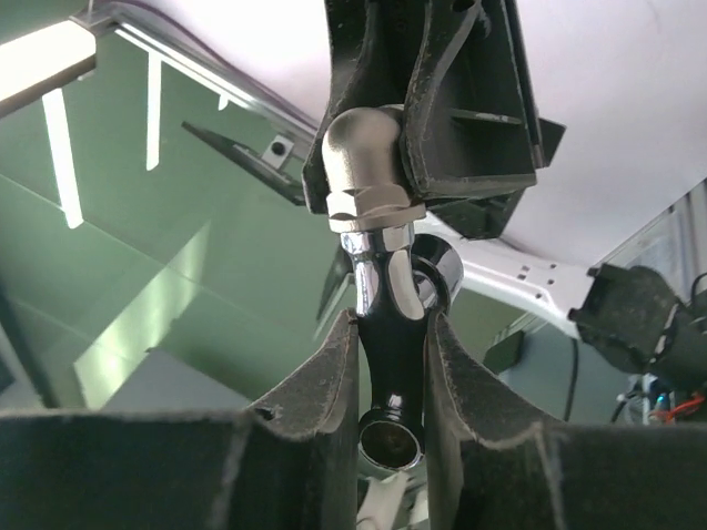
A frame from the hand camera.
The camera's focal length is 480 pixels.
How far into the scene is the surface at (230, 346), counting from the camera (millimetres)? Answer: 2000 mm
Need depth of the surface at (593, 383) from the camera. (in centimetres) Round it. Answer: 61 cm
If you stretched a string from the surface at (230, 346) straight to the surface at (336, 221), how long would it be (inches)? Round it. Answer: 78 in
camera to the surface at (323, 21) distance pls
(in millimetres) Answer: 692 mm
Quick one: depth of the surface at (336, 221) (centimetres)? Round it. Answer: 12 cm
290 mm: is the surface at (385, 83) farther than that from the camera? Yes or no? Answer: no
